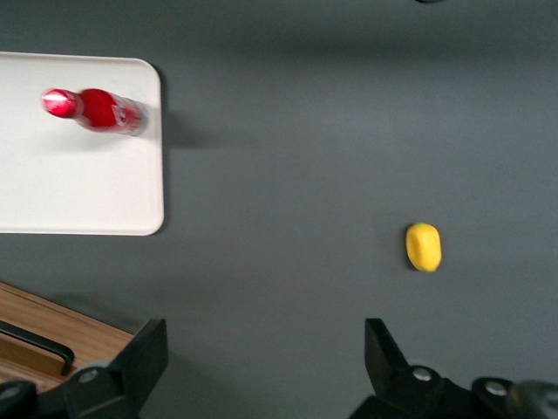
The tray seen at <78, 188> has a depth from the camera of 52.3 cm.
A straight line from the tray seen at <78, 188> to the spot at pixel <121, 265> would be 14.1 cm long.
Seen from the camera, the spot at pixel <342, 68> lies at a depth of 51.7 cm.
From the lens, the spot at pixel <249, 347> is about 59.0 cm away.
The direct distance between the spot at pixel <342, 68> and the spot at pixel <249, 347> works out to 49.0 cm.
